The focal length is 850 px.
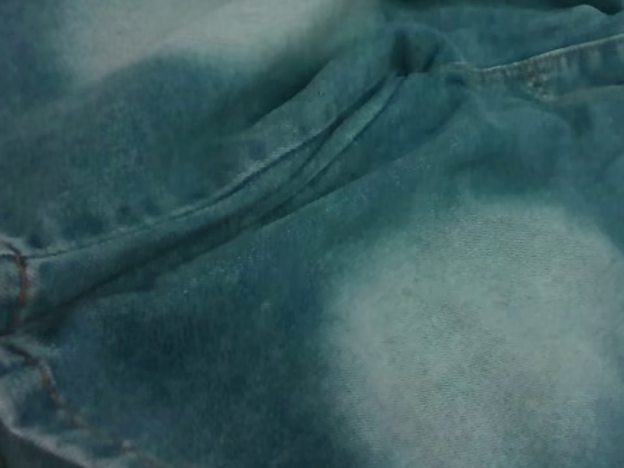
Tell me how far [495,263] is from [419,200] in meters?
0.037

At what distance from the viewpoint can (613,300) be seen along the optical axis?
1.085 feet

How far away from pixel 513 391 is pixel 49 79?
0.195 m

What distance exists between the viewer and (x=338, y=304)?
10.93 inches

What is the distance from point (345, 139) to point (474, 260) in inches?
2.58

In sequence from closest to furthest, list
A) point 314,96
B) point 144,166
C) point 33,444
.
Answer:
point 33,444 → point 144,166 → point 314,96

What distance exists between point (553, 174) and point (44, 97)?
20.8cm

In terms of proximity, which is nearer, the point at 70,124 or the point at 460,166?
the point at 70,124

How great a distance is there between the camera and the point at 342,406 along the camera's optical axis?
0.845 feet

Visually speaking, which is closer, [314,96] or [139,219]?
[139,219]

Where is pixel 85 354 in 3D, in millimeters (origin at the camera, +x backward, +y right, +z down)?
(-223, -58, 31)

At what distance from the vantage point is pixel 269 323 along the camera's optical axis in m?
0.260

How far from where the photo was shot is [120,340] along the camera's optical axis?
0.230 metres

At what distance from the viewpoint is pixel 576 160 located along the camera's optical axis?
381 millimetres

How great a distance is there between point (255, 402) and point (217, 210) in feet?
0.200

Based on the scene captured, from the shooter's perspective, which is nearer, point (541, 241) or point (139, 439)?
point (139, 439)

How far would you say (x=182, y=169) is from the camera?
0.278 m

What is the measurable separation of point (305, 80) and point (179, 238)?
11.1 centimetres

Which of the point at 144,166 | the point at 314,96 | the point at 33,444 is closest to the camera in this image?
the point at 33,444

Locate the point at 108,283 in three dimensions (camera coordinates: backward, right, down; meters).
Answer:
(-0.240, -0.057, 0.014)

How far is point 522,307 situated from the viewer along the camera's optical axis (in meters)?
0.312

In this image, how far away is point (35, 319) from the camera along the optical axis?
220 mm

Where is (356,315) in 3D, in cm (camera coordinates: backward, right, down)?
(-27.9, 1.4, 2.6)
